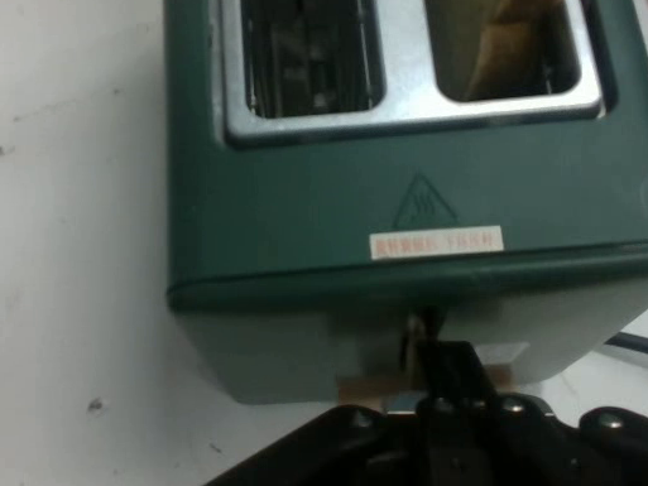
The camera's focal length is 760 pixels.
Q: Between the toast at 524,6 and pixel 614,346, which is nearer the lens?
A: the toast at 524,6
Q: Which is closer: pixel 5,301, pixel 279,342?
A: pixel 279,342
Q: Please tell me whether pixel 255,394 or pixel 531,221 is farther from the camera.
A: pixel 255,394
